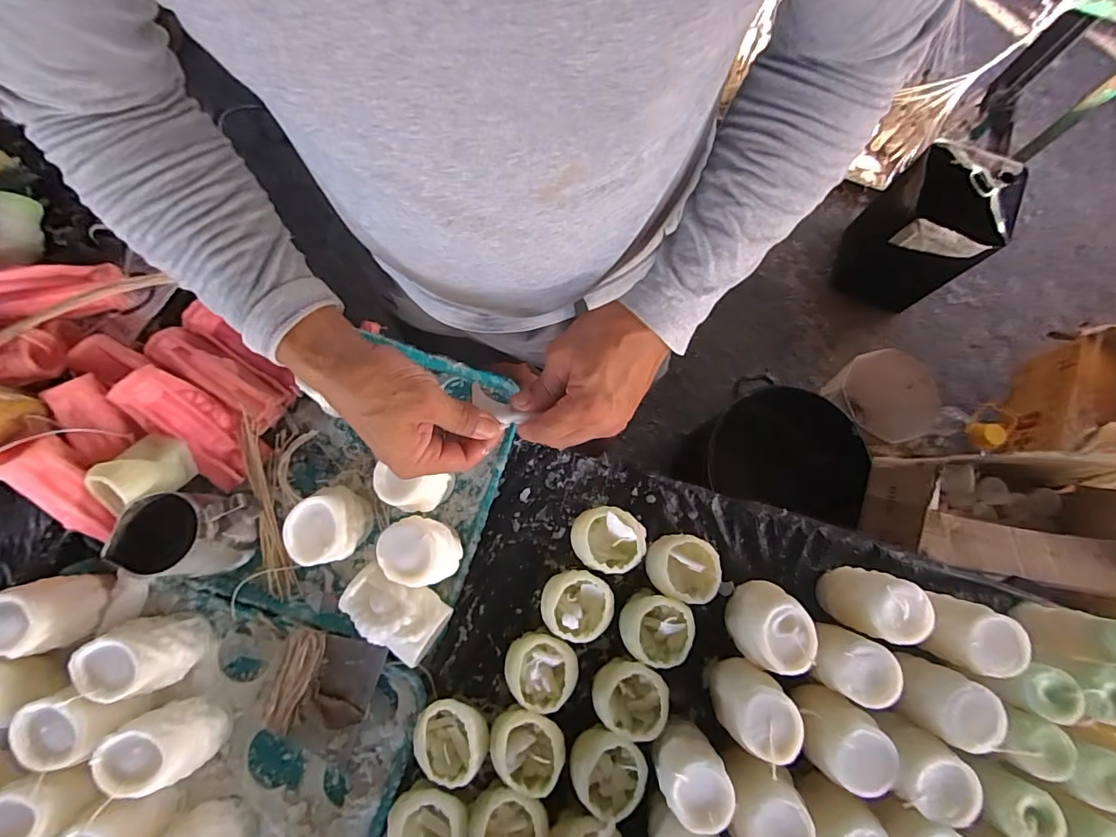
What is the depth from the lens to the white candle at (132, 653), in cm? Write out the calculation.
Edges: (70, 680), (213, 633)
True span parallel to the image plane: about 15.5 cm
Span in the image = sqrt((213 - 70)^2 + (680 - 633)^2) = 151 px
Focal length: about 480 px
Distance from the camera = focal length * true span / span in the image = 480 * 15.5 / 151 = 49.3 cm
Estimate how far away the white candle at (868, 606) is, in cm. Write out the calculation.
Edges: (816, 585), (935, 625)
True span parallel to the image plane: about 13.4 cm
Span in the image = sqrt((935 - 816)^2 + (625 - 585)^2) = 126 px
Distance from the camera = focal length * true span / span in the image = 480 * 13.4 / 126 = 51.0 cm
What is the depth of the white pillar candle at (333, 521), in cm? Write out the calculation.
Edges: (282, 526), (372, 526)
True span parallel to the image plane: about 9.9 cm
Span in the image = 372 - 282 = 90 px
Distance from the camera = focal length * true span / span in the image = 480 * 9.9 / 90 = 52.8 cm
